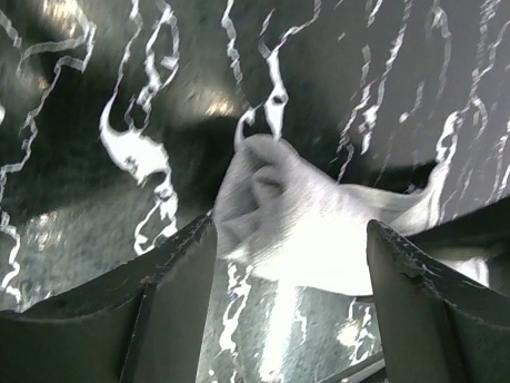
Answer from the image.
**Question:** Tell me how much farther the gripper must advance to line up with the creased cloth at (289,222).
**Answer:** About 2.1 centimeters.

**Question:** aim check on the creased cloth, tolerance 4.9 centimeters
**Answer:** Yes.

